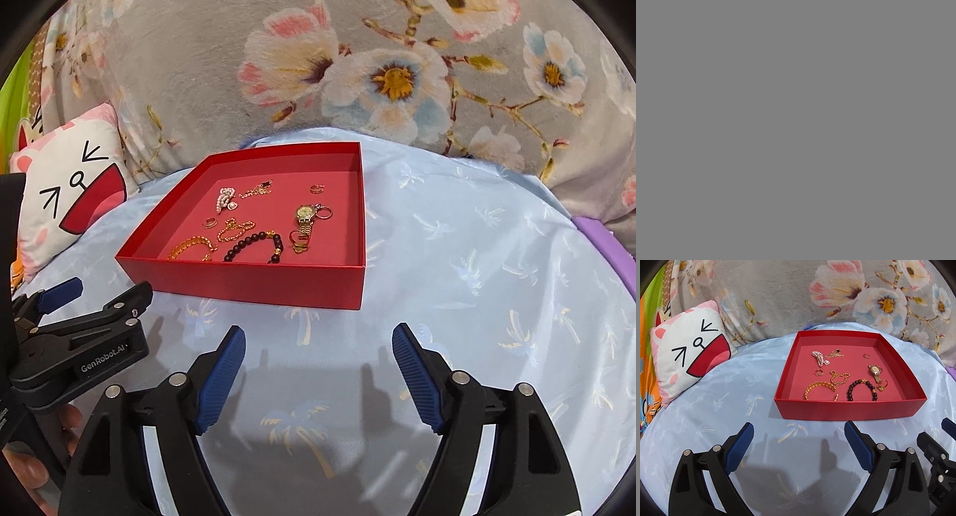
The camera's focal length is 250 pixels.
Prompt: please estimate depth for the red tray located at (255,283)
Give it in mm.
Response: about 177 millimeters

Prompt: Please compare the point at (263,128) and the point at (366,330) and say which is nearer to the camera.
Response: the point at (366,330)

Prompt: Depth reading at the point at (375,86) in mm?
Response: about 306 millimeters

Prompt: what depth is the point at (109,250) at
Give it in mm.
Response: about 286 millimeters

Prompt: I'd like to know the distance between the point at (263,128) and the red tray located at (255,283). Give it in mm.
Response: about 355 millimeters

